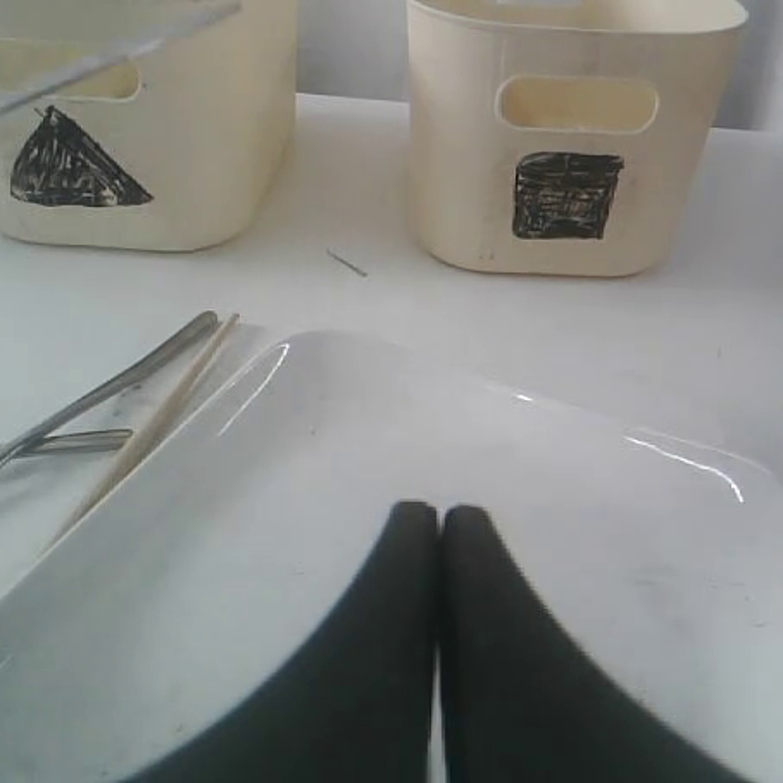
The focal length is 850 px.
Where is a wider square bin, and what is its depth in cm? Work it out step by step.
Position in the image: (542, 80)
Edge pixels: (413, 115), (714, 115)
Size in pixels = 714 − 413 = 301 px
Real size ≈ 16.2 cm
Depth = focal length × real size / size in pixels = 850 × 16.2 / 301 = 45.7 cm
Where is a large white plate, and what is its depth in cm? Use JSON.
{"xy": [661, 549], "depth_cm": 33.5}
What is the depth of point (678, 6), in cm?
54.5
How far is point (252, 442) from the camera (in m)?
0.374
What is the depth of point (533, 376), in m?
0.434
